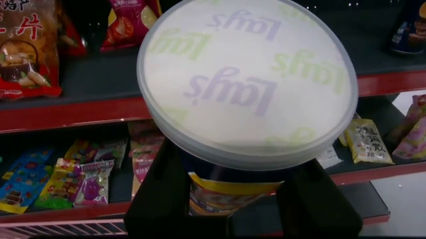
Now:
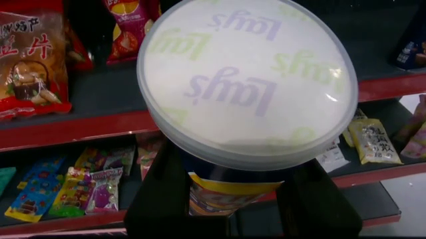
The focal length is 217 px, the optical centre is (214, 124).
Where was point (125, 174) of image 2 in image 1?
[116, 166]
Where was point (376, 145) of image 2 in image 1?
[369, 144]
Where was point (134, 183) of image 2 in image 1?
[125, 176]
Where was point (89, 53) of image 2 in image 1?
[82, 39]
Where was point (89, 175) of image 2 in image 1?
[79, 167]
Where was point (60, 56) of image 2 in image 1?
[51, 38]
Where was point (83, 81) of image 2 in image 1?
[75, 67]
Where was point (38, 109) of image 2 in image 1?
[26, 92]
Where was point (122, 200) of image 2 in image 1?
[113, 192]
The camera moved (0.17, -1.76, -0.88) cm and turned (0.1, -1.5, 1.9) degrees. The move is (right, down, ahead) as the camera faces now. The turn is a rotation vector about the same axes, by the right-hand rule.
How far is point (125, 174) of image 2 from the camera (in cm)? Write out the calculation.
Match in image 1: (116, 166)
Lens distortion: small
With the camera's turn undone = (116, 166) rotated by (-0.1, 1.5, -1.9) degrees = (124, 169)
Shift in y = 169 - 174 = -5 px, too small to triangulate
Estimated depth ≈ 75.0 cm
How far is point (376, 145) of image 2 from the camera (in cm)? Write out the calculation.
Match in image 1: (369, 144)
Lens distortion: small
With the camera's turn undone = (369, 144) rotated by (-0.1, 1.5, -1.9) degrees = (378, 139)
Shift in y = 139 - 145 = -6 px, too small to triangulate
Estimated depth ≈ 77.0 cm
